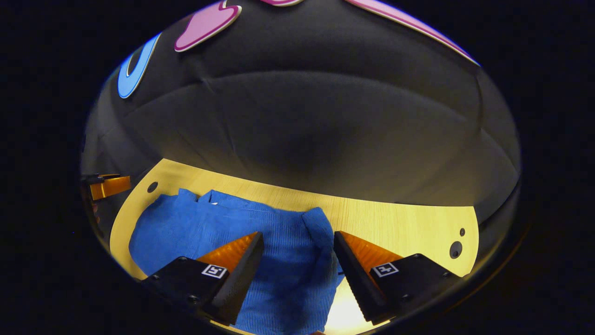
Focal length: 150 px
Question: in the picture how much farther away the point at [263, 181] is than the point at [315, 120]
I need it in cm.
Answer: 15.4 centimetres

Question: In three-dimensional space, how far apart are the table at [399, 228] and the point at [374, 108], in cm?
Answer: 24.0 centimetres

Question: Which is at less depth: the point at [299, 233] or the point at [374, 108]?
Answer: The point at [374, 108]

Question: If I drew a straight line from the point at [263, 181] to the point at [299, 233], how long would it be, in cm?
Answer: 14.8 centimetres

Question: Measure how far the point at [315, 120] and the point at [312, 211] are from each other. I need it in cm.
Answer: 16.9 centimetres

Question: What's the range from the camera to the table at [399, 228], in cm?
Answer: 21.2 centimetres

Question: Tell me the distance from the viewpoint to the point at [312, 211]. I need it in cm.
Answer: 24.8 centimetres

